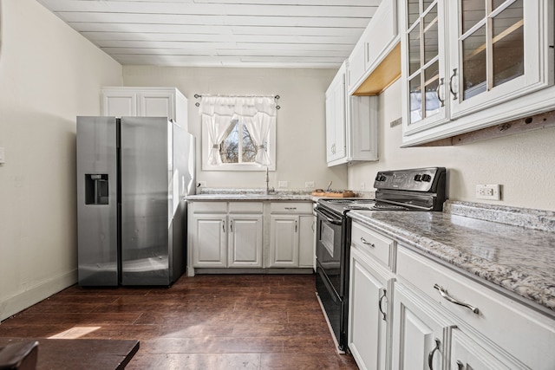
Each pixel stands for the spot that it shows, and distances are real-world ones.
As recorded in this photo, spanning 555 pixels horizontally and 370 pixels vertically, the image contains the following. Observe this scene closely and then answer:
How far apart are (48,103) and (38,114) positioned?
0.60ft

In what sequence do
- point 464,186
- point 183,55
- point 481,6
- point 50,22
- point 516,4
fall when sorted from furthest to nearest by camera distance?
point 183,55
point 50,22
point 464,186
point 481,6
point 516,4

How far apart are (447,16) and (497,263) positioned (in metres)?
1.14

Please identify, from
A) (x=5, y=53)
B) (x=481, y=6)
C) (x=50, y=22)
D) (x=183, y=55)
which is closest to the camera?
(x=481, y=6)

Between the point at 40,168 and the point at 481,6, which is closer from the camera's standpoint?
the point at 481,6

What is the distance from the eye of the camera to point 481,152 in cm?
149

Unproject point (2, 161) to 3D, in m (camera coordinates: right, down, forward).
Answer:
(-2.10, -0.18, 2.19)

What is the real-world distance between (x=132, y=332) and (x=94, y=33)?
3.01 m

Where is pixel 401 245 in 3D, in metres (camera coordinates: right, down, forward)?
(0.50, 0.24, 1.14)

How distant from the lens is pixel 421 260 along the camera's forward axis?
3.27 feet

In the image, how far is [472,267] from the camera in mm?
701

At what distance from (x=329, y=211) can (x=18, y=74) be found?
2.76 metres

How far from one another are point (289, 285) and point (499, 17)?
262 cm

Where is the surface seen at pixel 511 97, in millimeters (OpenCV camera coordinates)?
(766, -287, 941)

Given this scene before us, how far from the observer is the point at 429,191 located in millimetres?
1754

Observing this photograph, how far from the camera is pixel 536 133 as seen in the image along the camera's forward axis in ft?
3.89

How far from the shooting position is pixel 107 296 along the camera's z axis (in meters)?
2.68

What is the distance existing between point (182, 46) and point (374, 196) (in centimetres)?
273

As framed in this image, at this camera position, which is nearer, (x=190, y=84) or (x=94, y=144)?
(x=94, y=144)

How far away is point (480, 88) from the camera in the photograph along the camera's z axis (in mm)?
1092

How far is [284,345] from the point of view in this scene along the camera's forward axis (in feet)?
6.16

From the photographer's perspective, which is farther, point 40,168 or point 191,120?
point 191,120

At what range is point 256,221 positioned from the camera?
10.6ft
